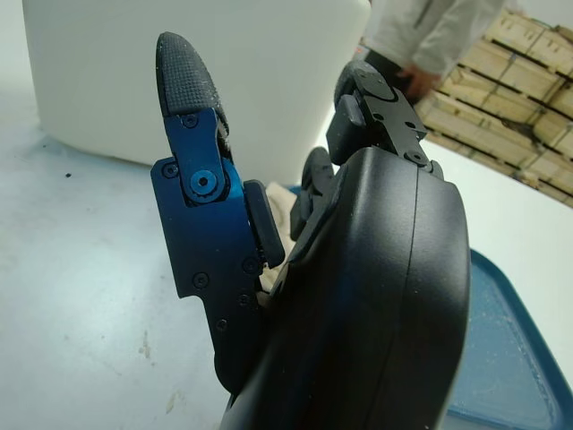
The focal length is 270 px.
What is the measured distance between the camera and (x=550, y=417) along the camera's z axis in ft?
0.682

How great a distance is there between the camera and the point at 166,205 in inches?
2.71

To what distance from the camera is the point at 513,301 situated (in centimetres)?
29.4

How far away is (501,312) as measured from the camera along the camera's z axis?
283 millimetres

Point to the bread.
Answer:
(285, 216)

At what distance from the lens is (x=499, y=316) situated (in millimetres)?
277

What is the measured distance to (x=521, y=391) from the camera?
0.219 meters
